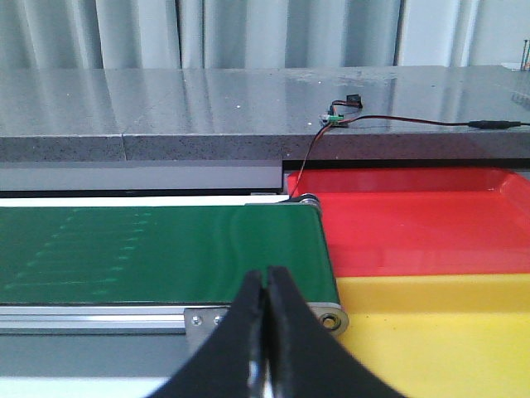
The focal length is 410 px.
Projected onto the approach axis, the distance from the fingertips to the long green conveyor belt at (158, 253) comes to 20.7 cm.
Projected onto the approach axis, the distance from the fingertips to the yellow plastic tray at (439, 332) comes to 18.7 cm.
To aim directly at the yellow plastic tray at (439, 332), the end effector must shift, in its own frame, down.
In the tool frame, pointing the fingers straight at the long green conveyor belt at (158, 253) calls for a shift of 9.3 cm to the left and 10.2 cm down.
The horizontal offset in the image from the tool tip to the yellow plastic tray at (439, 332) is 14.5 cm to the right.
